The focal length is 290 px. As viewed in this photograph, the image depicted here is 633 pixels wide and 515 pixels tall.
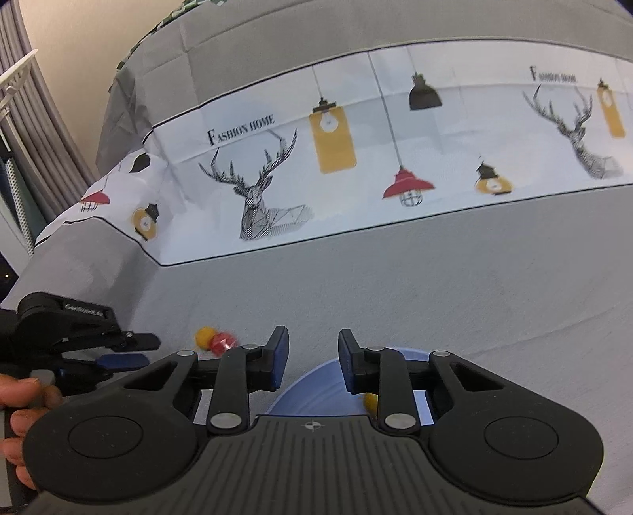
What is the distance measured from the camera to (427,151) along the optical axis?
42.5 cm

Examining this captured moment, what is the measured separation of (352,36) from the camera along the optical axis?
1.274 feet

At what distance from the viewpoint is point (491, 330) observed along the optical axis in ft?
0.785

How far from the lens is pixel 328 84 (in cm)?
43.1

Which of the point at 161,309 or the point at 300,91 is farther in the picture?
the point at 300,91

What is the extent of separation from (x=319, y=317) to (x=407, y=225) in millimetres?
175

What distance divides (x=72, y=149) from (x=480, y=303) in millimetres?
1155

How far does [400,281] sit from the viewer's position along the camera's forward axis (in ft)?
1.050

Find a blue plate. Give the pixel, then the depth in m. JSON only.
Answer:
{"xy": [316, 380], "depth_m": 0.243}

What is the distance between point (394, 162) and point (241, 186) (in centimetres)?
27.0

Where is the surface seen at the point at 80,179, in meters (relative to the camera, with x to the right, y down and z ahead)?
(-0.779, -0.287, 0.741)

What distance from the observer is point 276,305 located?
0.350 metres

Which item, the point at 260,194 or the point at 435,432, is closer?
the point at 435,432

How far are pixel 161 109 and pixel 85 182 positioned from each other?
55.8 centimetres

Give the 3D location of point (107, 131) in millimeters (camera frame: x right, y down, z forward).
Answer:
(-517, -335, 559)

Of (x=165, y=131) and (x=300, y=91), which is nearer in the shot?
(x=300, y=91)

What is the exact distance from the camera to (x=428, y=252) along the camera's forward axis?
1.104 ft

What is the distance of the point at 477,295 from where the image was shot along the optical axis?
27.2 cm
